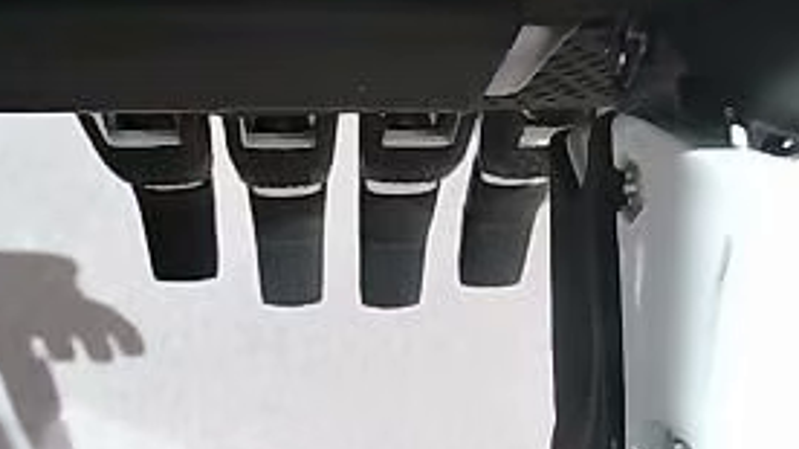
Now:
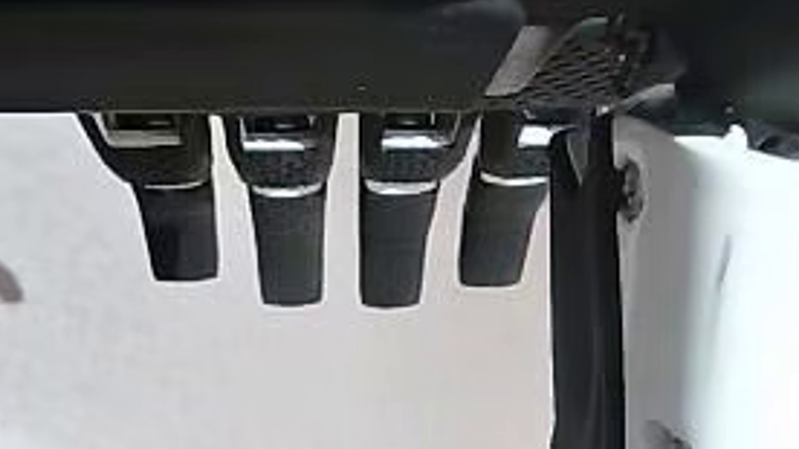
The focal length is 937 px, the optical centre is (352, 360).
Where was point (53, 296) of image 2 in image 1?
[222, 323]
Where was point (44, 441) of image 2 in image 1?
out of view
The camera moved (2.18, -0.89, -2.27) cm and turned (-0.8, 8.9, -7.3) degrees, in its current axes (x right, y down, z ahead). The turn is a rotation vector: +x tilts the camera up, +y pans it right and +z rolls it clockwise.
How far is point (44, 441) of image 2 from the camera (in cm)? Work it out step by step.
In image 1: out of view, so can't triangulate
Estimated depth ≈ 63.2 cm
